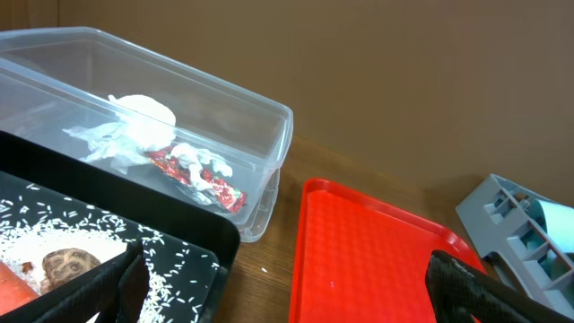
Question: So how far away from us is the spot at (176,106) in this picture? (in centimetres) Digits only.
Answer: 44.8

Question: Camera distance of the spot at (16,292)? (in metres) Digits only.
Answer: 0.185

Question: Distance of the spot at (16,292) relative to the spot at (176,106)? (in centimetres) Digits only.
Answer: 31.3

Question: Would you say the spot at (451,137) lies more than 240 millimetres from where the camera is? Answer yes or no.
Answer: yes

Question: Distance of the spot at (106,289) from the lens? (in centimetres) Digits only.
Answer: 7.5

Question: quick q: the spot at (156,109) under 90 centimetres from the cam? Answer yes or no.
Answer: yes

